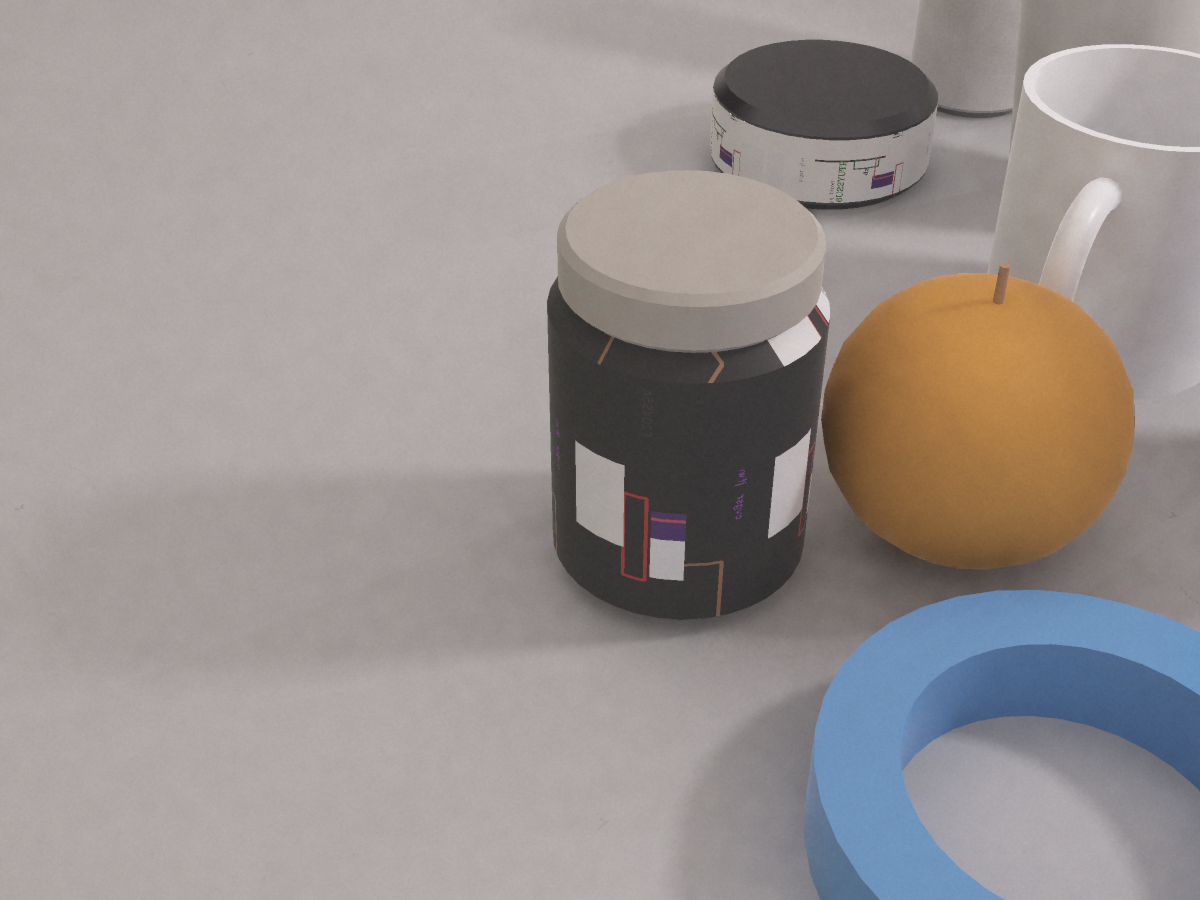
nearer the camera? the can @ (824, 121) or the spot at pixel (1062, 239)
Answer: the spot at pixel (1062, 239)
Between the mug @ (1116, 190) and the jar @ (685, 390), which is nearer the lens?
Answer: the jar
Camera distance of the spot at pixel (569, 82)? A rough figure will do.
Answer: around 63 cm
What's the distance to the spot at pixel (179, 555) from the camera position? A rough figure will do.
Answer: around 39 cm
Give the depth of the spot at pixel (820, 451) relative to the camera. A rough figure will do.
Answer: around 42 cm
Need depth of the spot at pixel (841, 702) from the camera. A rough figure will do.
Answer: around 31 cm
